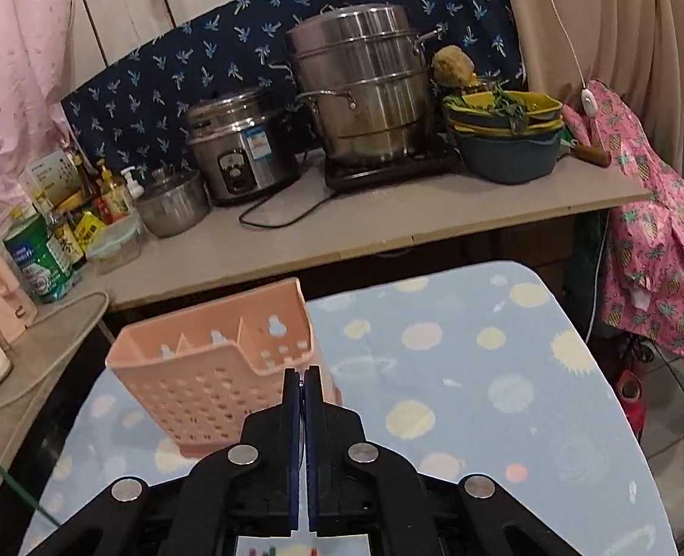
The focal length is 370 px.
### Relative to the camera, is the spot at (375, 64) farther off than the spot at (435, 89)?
No

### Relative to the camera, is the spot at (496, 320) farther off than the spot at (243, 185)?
No

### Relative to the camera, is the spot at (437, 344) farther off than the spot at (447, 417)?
Yes

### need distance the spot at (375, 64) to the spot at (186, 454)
About 0.680 m, straight-line.

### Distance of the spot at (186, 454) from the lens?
Estimated at 0.347 m.

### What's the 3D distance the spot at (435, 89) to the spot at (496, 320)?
The distance is about 0.625 m.

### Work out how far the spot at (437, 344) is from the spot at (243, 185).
0.605 m

